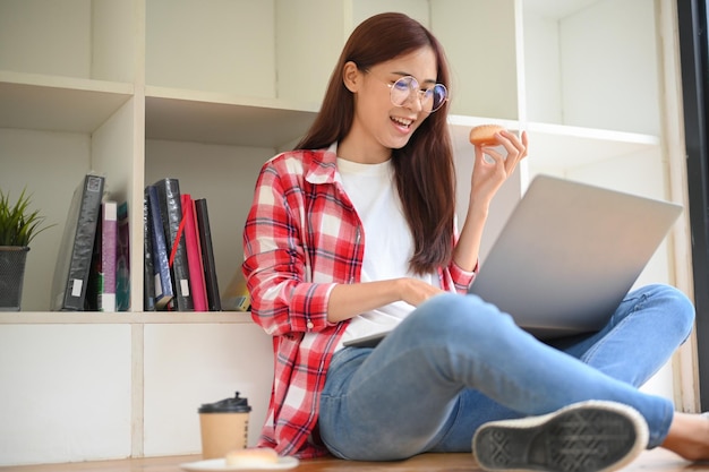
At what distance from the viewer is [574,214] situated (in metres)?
1.30

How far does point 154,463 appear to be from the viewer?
1502 millimetres

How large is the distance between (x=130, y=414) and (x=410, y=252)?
563 mm

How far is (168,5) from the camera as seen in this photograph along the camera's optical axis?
213cm

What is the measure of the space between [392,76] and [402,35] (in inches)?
2.9

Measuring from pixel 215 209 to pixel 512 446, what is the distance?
113 centimetres

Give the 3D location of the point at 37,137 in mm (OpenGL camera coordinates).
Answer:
(-663, 206, -1957)

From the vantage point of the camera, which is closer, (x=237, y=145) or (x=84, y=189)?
(x=84, y=189)

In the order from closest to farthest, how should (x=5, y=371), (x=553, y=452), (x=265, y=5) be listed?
(x=553, y=452) → (x=5, y=371) → (x=265, y=5)

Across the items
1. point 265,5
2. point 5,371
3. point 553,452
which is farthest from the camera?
point 265,5

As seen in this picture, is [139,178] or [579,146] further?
[579,146]

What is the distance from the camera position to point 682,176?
225 cm

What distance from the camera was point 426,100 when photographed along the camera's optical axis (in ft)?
5.59

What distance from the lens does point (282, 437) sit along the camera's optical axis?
151cm

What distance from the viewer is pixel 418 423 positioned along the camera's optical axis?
1331 millimetres

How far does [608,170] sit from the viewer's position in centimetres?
240

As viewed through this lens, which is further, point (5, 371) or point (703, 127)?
point (703, 127)

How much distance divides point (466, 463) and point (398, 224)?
0.48m

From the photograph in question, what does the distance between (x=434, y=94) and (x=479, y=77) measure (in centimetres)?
50

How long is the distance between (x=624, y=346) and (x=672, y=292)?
0.56 feet

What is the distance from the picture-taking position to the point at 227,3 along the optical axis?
2197 millimetres

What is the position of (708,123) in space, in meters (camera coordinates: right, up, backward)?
(0.85, 0.27, -2.25)

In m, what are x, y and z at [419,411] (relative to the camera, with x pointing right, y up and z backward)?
(0.09, -0.24, -1.30)
